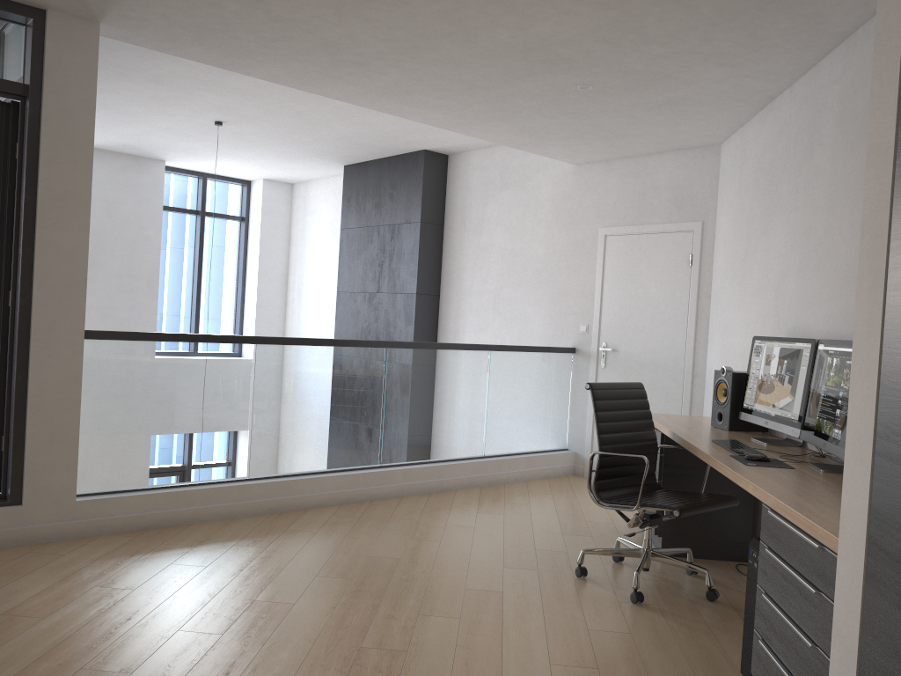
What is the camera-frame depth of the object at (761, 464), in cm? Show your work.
Opposite edges: (735, 459), (791, 466)
Actual size across the view ≈ 24.1 cm
Apparent size = √((791 - 735)² + (466 - 459)²) = 56 px
Focal length ≈ 780 px
Depth = focal length × actual size / apparent size = 780 × 24.1 / 56 = 335.7 cm
